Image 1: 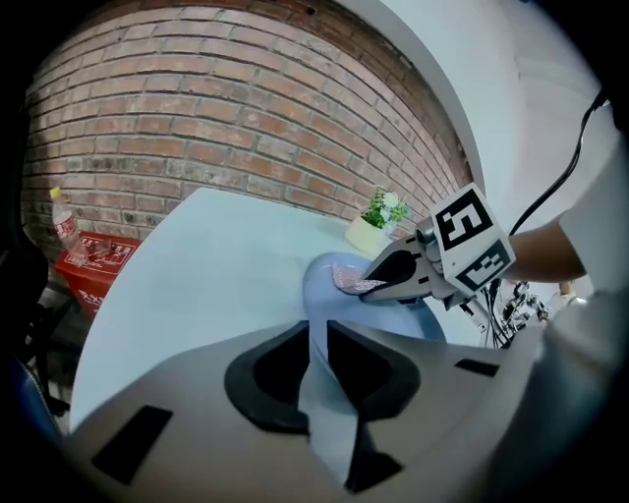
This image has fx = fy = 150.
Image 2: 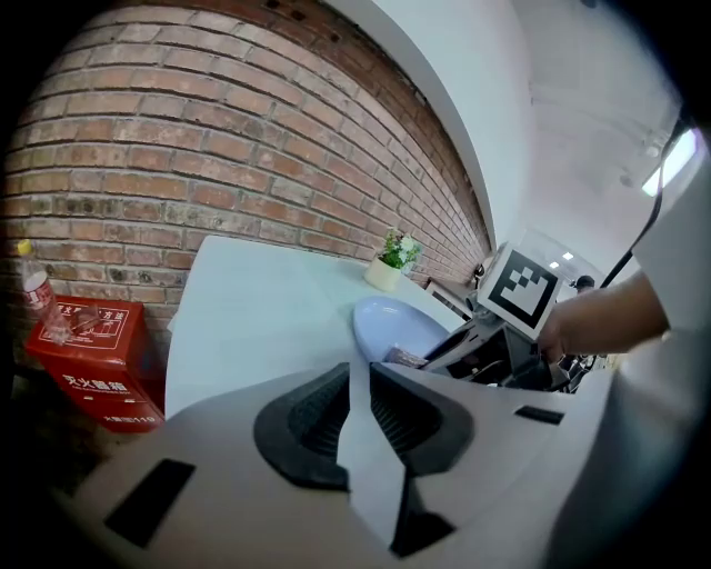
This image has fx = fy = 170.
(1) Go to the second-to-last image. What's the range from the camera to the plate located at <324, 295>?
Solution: 19.8 cm
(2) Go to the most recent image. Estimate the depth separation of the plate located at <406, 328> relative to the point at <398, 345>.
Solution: 6.1 cm
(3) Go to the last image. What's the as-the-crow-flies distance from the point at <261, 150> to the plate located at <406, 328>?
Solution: 52.2 cm
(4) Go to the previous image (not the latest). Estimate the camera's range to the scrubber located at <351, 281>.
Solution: 21.5 cm
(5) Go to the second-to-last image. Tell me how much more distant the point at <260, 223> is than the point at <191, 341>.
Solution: 21.6 cm
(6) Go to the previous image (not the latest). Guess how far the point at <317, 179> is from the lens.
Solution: 46.2 cm
